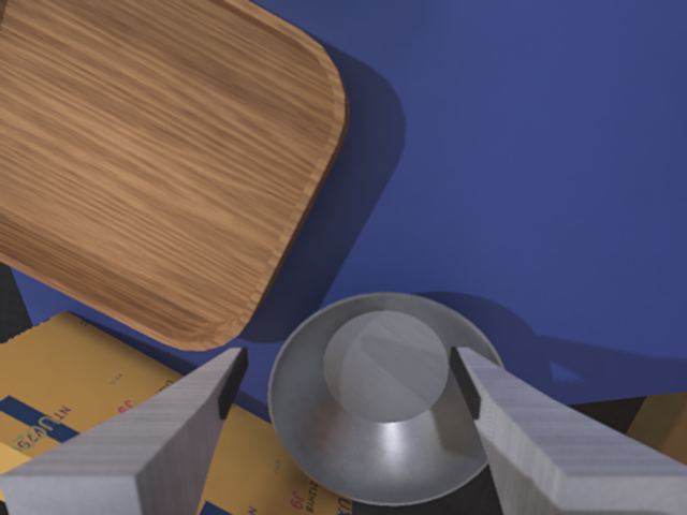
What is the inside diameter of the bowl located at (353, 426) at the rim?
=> 8.5 cm
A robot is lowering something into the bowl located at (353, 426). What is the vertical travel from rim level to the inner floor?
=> 2.7 cm
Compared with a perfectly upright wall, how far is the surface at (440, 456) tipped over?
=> 31 degrees
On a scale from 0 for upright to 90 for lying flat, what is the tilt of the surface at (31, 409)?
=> 0 degrees
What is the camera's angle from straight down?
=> 15 degrees
